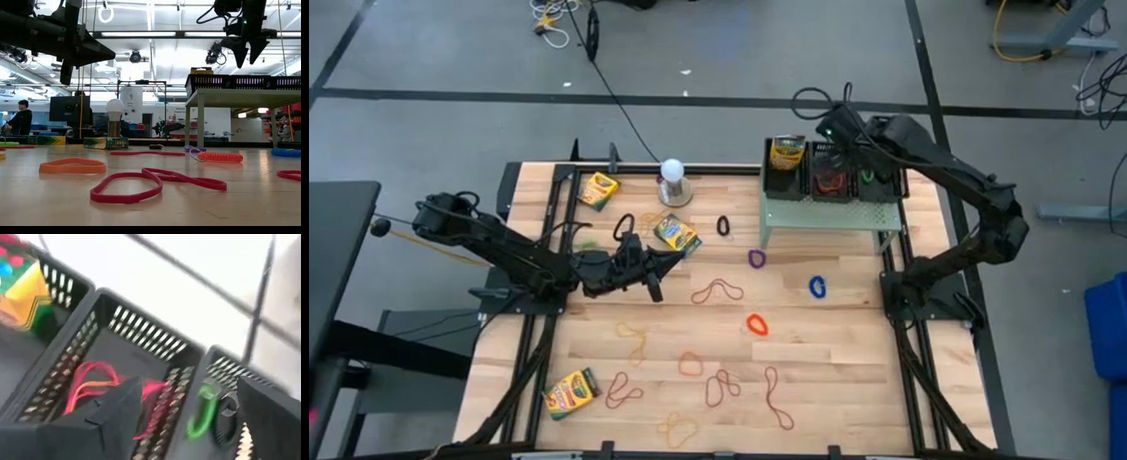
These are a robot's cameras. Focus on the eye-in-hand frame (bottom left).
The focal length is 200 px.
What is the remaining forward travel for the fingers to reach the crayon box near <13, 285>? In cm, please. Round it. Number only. 1
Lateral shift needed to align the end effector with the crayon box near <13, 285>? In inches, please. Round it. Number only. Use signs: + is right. -4
